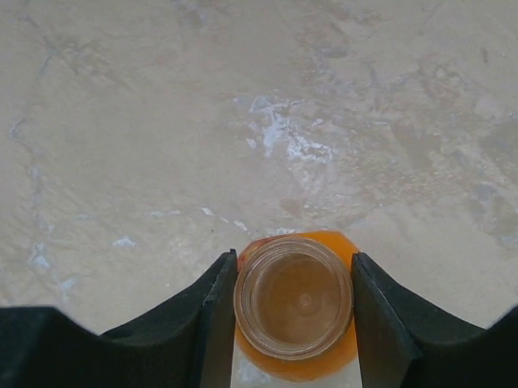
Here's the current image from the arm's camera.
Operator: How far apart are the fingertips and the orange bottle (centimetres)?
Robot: 2.3 centimetres.
